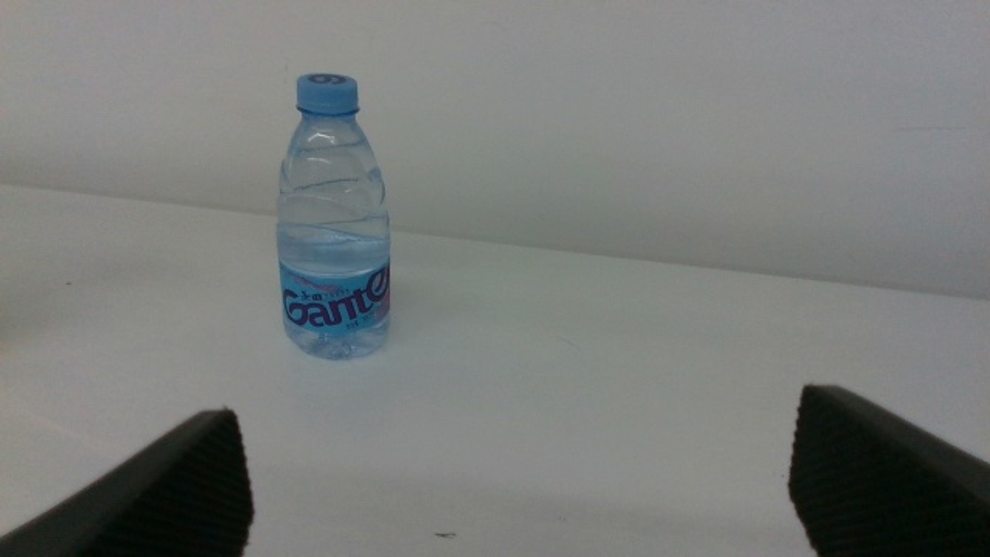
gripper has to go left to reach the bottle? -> yes
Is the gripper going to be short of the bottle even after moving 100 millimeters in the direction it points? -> yes
